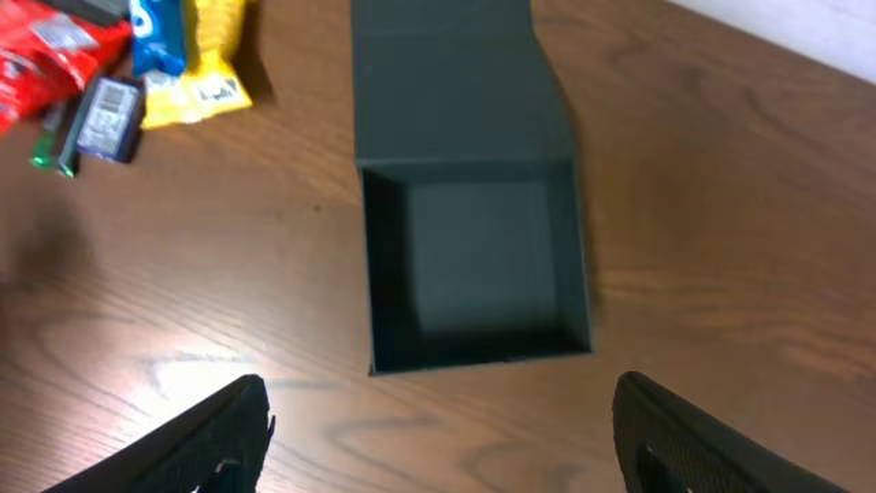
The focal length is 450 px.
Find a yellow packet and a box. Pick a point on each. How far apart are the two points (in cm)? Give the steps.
Yellow packet: pixel (186, 97), depth ≈ 41.7 cm
Box: pixel (467, 159), depth ≈ 45.0 cm
Offset in the image plane ≈ 27.2 cm
Depth offset = 45.0 - 41.7 = 3.3 cm
Distance = √(offset in the image plane² + depth offset²) = √(27.2² + 3.3²) = 27.4 cm
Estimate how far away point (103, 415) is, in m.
0.424
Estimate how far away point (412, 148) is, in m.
0.453
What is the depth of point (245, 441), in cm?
8.5
